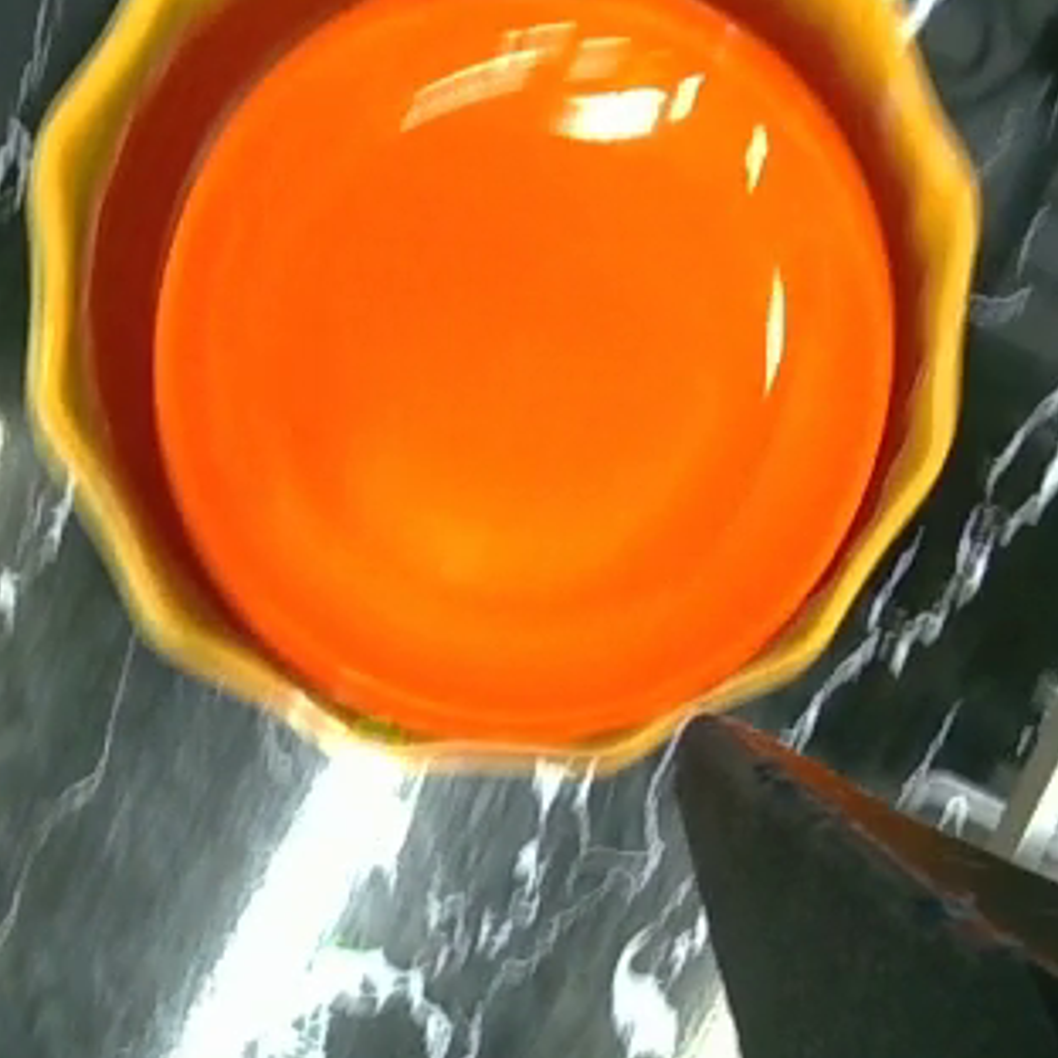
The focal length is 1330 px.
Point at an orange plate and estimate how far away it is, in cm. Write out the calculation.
Position in the image: (530, 296)
Edge pixels: (157, 349), (893, 349)
Size in the image = 893 − 157 = 736 px
Real size ≈ 15.0 cm
Depth = focal length × real size / size in the image = 1330 × 15.0 / 736 = 27.1 cm
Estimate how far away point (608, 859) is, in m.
0.346
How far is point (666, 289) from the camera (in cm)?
27.3
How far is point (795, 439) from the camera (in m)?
0.277
